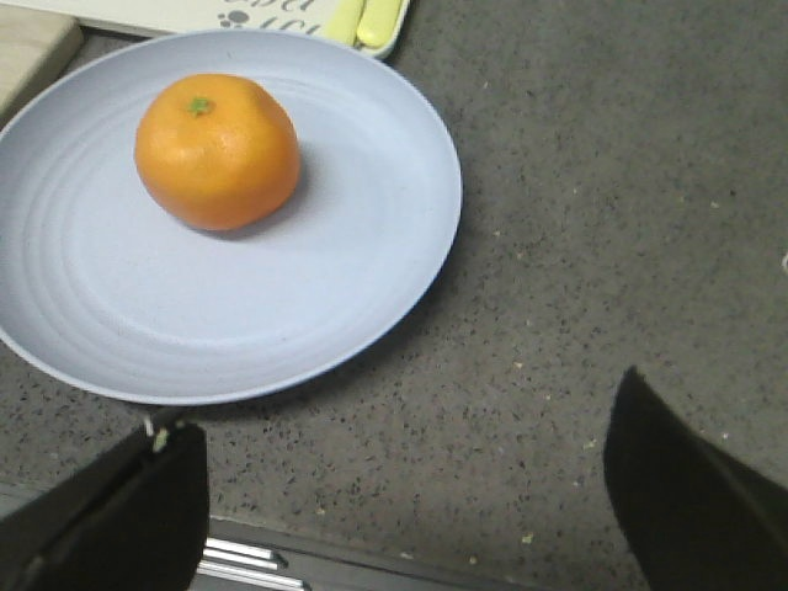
From the tips of the fingers, how far is it to the plate at (345, 271)? Give it in millimeters.

179

From the tips of the fingers, how far is it to the orange at (217, 150)? Give it in millimeters.

183

